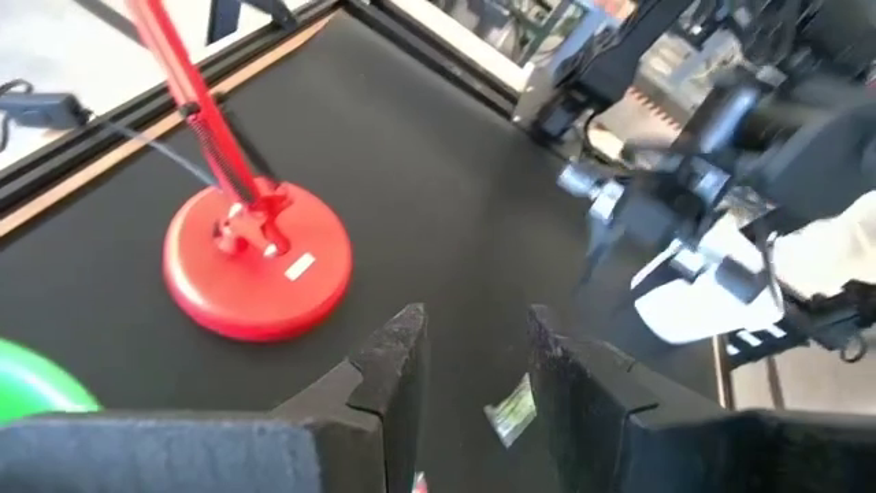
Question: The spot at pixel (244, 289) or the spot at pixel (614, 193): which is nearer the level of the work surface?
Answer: The spot at pixel (244, 289)

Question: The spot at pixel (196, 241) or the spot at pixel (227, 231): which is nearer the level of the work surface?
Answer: The spot at pixel (196, 241)

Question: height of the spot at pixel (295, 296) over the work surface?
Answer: About 2.7 cm

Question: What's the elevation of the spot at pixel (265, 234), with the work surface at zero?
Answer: About 7.4 cm

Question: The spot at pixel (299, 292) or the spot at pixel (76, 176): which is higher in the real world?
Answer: The spot at pixel (299, 292)

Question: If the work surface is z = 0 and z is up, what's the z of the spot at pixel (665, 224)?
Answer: About 20.9 cm

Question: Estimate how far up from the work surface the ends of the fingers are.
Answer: About 27.3 cm

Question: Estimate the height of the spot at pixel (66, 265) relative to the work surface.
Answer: About 0.0 cm

